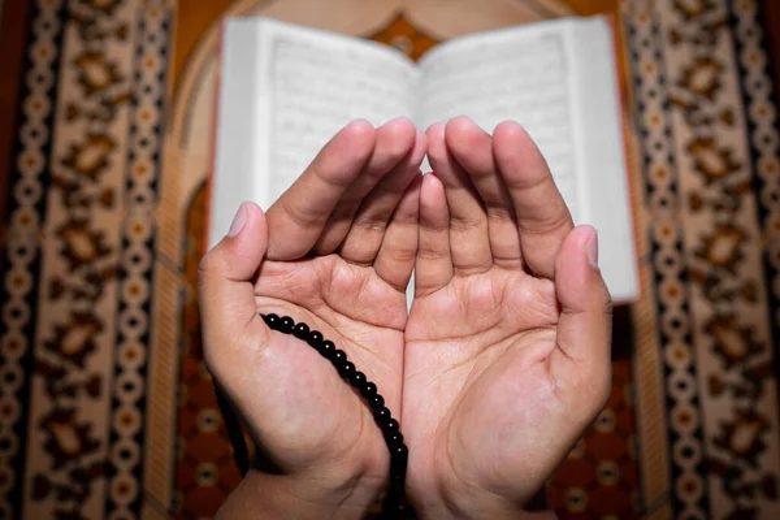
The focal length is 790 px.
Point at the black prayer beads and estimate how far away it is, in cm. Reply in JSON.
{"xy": [365, 394], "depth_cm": 34.9}
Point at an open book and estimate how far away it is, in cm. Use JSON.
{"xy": [443, 85], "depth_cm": 54.6}
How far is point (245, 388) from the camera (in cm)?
33.3
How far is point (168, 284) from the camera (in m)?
0.59
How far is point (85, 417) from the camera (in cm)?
58.1
